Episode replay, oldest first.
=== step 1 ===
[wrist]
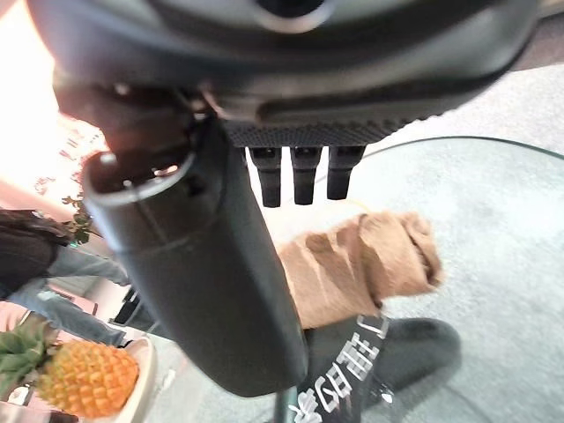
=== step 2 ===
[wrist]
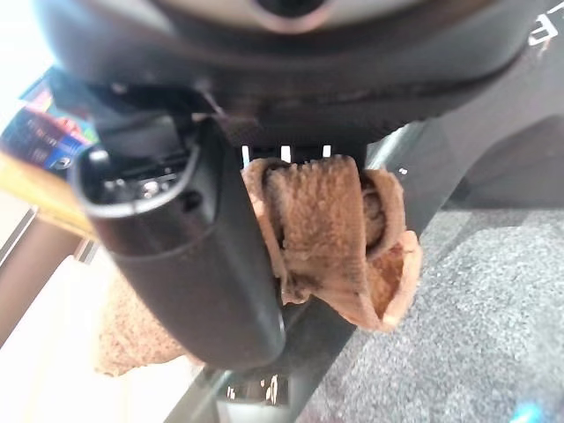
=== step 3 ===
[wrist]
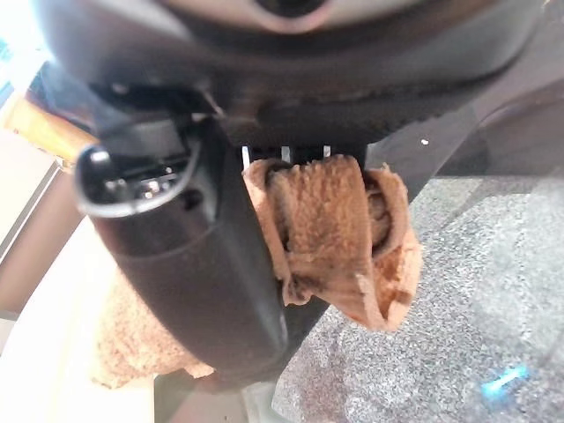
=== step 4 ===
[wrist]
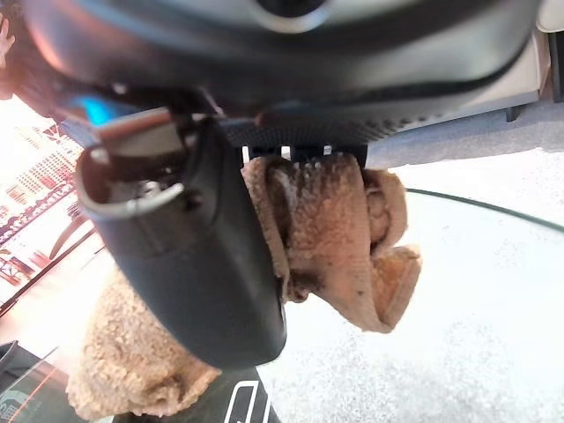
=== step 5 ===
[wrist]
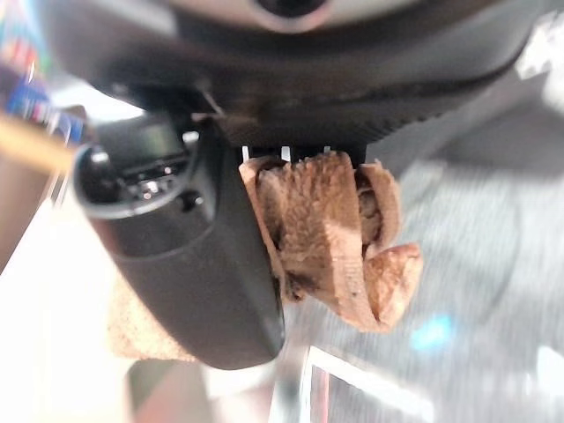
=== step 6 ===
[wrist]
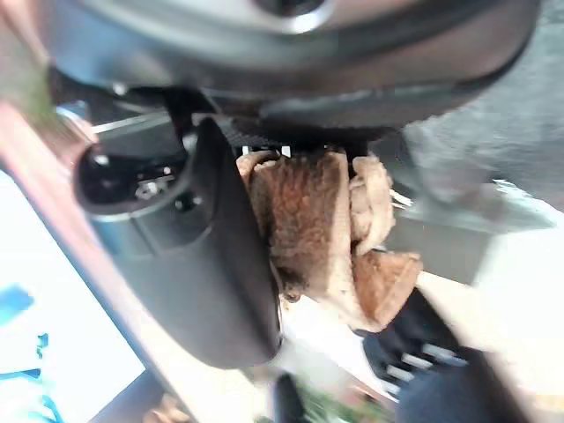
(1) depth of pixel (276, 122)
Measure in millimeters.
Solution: 66 mm
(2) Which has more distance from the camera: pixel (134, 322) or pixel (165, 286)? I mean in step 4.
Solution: pixel (134, 322)
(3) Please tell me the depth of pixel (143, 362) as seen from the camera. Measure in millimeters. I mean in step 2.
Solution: 114 mm
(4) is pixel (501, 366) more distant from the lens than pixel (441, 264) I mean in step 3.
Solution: no
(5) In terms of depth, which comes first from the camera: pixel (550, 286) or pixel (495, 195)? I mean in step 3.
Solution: pixel (550, 286)
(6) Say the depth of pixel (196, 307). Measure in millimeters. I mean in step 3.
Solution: 83 mm
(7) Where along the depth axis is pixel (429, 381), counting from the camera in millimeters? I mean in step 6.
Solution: 167 mm
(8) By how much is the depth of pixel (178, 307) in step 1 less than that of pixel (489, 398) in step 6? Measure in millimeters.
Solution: 63 mm
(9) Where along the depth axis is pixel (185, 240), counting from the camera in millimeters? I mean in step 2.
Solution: 64 mm
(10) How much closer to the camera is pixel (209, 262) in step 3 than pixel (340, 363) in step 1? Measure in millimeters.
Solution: 129 mm
